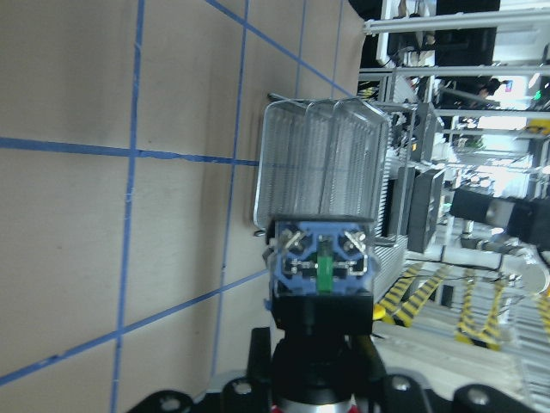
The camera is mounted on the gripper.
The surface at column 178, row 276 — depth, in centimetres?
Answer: 62.5 cm.
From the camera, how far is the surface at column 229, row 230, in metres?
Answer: 0.741 m.
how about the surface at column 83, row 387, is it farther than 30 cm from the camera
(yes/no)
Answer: Yes.
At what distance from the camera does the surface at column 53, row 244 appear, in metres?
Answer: 0.427 m.
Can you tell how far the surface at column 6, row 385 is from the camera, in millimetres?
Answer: 401 mm.
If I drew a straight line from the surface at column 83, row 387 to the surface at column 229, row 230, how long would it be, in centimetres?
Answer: 34.4 cm.
